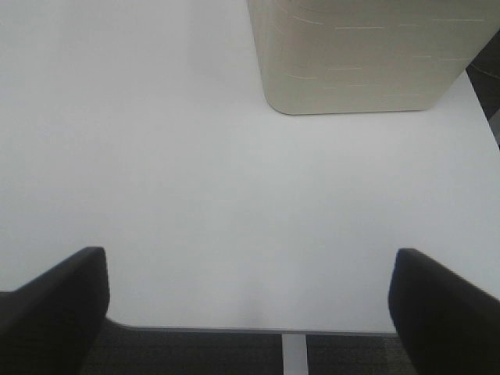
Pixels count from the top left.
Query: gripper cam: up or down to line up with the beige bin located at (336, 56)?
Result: up
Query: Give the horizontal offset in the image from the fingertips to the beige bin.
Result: right: 0.088 meters
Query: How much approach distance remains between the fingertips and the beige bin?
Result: 0.287 meters
